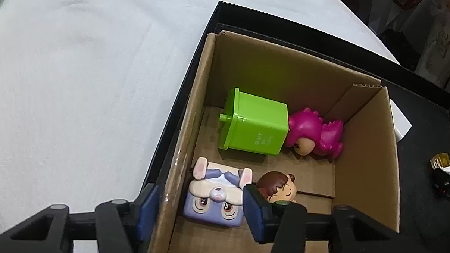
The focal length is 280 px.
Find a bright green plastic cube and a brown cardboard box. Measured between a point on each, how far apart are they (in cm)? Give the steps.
Bright green plastic cube: at (255, 123), depth ≈ 20.9 cm
Brown cardboard box: at (361, 178), depth ≈ 19.7 cm
Difference in the image plane ≈ 10.0 cm
Depth difference = 20.9 - 19.7 = 1.2 cm
Total distance = √(difference in the image plane² + depth difference²) = √(10.0² + 1.2²) = 10.1 cm
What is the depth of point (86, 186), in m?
0.225
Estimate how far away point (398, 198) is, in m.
0.147
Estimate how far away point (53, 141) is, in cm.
24.2
